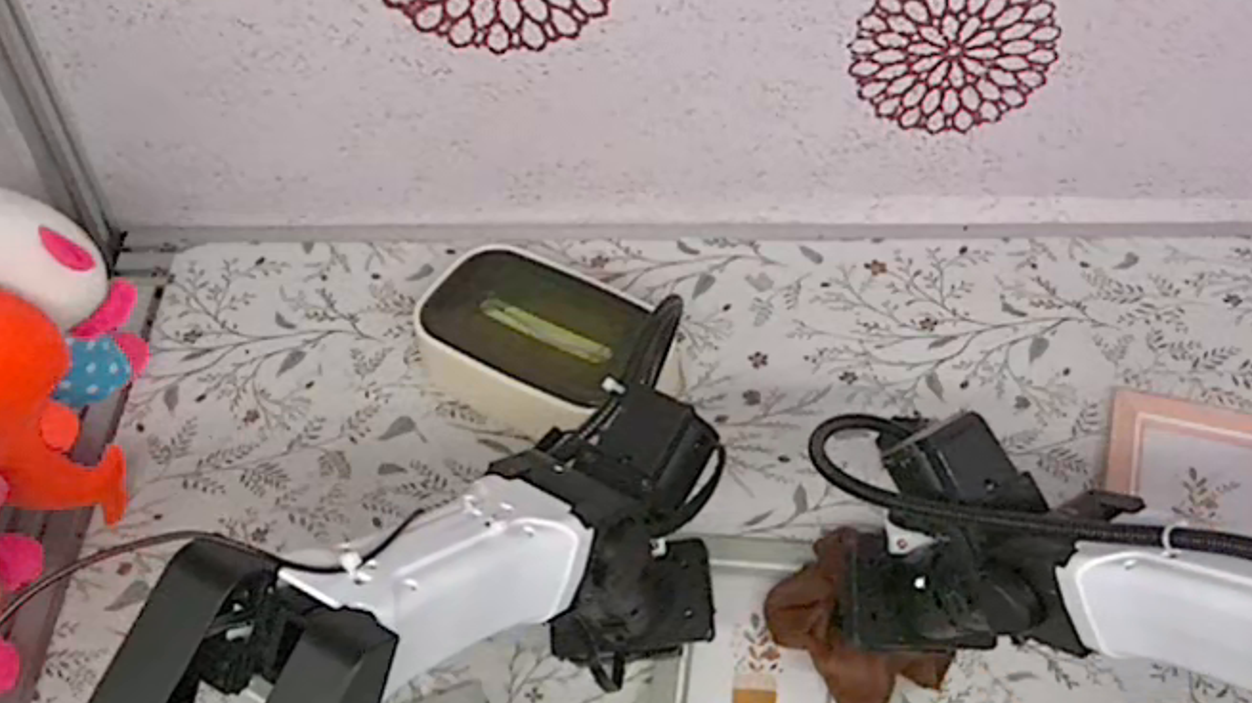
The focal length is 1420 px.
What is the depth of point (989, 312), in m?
1.193
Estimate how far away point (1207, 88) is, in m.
1.173
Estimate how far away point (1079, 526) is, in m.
0.716
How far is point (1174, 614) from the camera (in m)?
0.634
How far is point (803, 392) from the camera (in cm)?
113.5
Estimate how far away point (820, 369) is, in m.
1.153
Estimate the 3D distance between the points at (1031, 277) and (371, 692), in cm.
82.5
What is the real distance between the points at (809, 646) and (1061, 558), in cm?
27.8
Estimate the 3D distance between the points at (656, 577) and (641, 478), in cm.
8.2
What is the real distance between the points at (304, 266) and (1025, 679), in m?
0.687
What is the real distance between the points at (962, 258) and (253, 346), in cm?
60.3
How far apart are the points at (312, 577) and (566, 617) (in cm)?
18.1
